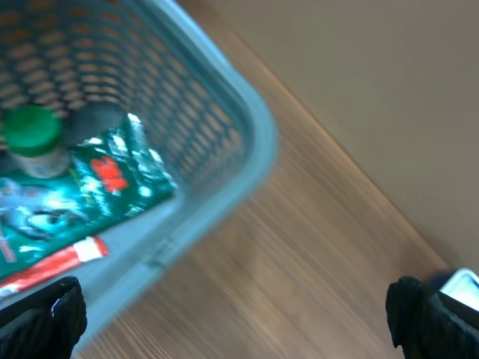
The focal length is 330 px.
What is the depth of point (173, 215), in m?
0.506
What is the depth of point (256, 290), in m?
0.546
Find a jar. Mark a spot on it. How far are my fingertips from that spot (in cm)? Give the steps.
Where the fingertips would meet: pixel (238, 294), depth ≈ 9.5 cm
Jar: pixel (31, 126), depth ≈ 39.3 cm
Ahead = object depth - fingertip depth = 39.3 - 9.5 = 29.8 cm
Right of the fingertips ≈ -25.6 cm
Down from the fingertips ≈ -10.0 cm
Straight-line distance = √(ahead² + right² + down²) = √(29.8² + (-25.6)² + (-10.0)²) = 40.5 cm
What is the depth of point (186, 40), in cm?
32.7
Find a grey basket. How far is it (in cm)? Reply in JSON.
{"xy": [97, 59], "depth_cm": 42.5}
